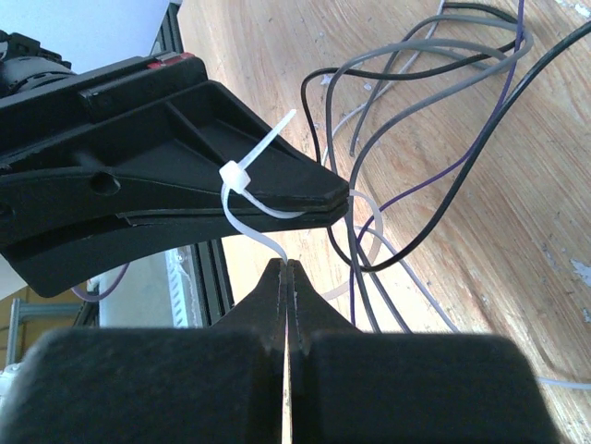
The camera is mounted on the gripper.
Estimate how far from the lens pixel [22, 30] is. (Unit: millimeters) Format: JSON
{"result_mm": 557}
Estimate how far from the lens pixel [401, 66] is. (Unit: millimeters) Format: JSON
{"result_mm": 214}
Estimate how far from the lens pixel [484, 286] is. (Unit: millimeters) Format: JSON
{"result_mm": 164}
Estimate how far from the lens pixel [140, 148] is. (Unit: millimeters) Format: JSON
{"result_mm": 145}
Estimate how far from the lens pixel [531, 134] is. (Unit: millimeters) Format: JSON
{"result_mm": 156}
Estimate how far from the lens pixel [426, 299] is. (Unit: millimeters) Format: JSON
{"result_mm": 186}
